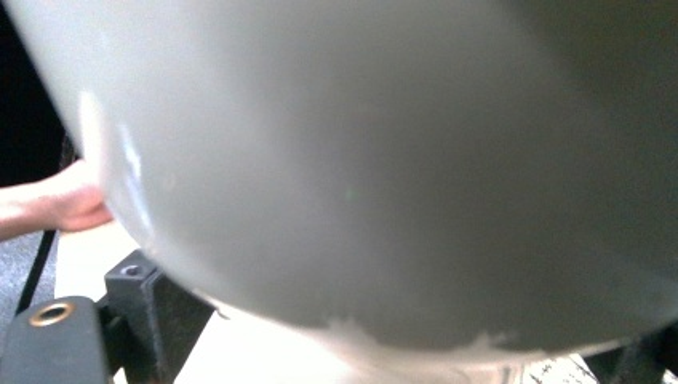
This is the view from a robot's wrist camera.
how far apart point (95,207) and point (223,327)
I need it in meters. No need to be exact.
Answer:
approx. 0.20 m
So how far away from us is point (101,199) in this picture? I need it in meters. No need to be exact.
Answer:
approx. 0.35 m
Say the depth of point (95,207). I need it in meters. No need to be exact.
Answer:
approx. 0.35 m
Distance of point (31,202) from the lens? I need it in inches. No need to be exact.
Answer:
approx. 13 in
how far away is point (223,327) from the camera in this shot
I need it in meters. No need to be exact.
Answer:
approx. 0.27 m
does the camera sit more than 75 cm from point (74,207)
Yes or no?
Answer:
no
